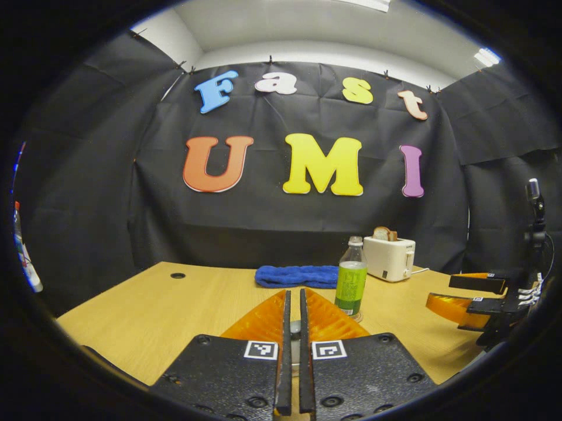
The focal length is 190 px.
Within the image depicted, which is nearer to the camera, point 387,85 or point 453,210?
point 453,210

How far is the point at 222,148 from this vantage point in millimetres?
769

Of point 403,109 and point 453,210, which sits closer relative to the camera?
point 453,210

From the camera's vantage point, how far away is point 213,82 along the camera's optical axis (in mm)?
814

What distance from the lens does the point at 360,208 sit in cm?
74.0

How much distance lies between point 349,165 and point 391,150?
266 millimetres

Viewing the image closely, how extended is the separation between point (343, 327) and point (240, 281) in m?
0.55

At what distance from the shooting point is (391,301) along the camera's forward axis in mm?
382

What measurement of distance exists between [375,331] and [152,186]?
963mm

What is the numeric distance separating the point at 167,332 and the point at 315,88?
48.32 inches

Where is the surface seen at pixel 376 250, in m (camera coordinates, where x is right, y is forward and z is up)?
(0.342, 0.598, -0.164)

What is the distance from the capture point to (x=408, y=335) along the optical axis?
0.21 metres

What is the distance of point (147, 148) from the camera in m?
0.70

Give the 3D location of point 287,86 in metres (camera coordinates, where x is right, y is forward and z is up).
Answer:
(0.022, 0.804, 0.760)

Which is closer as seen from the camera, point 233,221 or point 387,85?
point 233,221

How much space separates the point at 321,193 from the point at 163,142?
80.0cm

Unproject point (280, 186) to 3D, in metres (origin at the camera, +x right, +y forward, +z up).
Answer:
(-0.002, 0.748, 0.111)

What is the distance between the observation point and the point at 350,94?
2.604ft

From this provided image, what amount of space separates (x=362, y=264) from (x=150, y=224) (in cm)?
83.6

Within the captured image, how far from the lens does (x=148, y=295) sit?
349 millimetres

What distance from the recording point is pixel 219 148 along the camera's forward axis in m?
0.77
